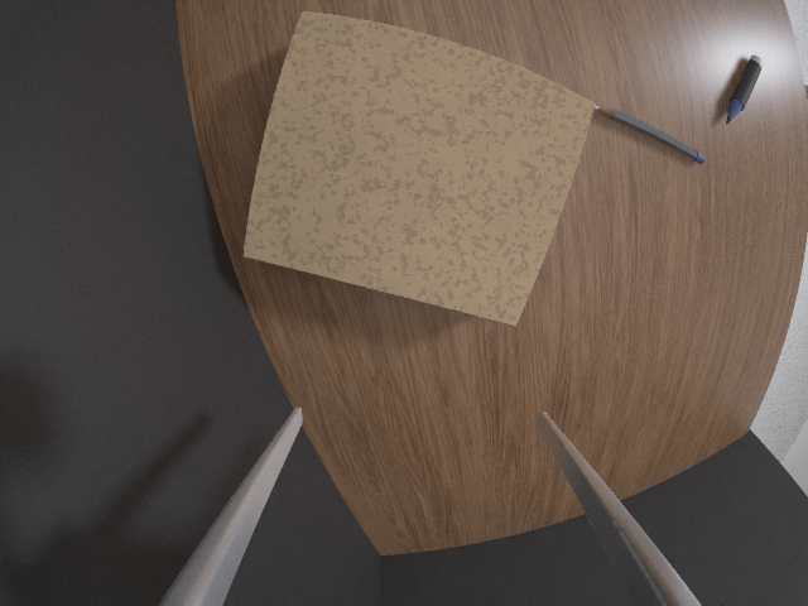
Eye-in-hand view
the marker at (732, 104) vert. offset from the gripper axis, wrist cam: 22.4 cm up.
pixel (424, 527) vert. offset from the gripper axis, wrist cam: 31.0 cm down.
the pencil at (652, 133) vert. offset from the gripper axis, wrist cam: 16.5 cm up.
